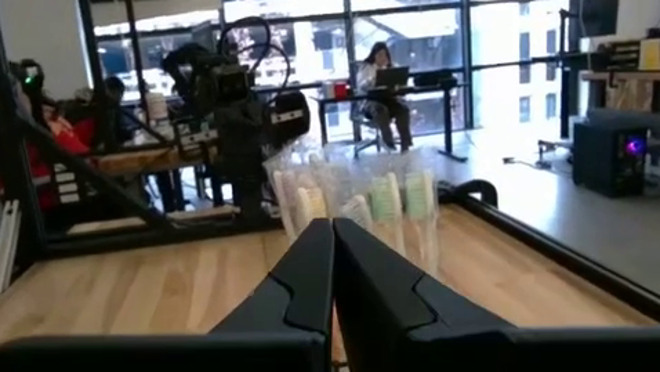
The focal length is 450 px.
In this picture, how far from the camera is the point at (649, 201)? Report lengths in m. 3.01 metres.
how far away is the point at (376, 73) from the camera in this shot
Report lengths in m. 4.32 metres.
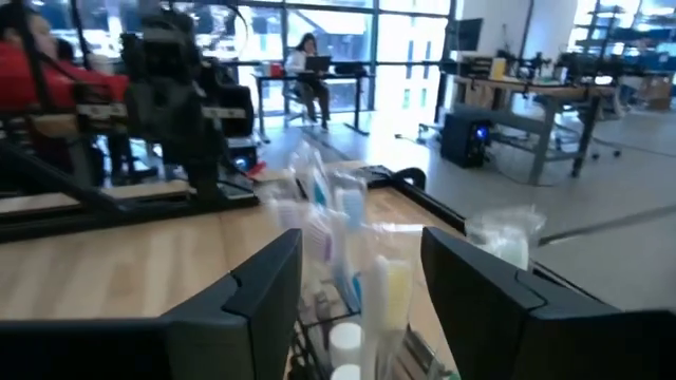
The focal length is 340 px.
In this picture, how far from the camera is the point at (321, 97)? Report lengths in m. 4.33 metres.
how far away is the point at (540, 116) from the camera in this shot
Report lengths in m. 3.15 metres.
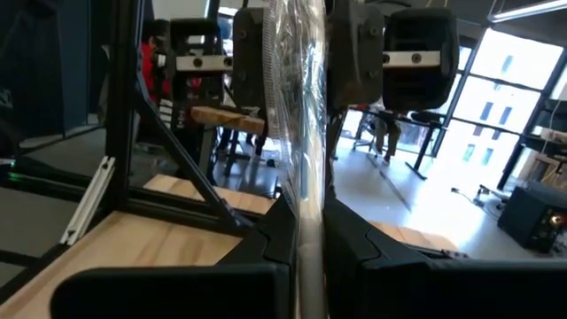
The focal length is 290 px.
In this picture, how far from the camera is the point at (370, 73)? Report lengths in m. 0.15 metres.
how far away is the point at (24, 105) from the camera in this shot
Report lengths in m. 2.46 metres.
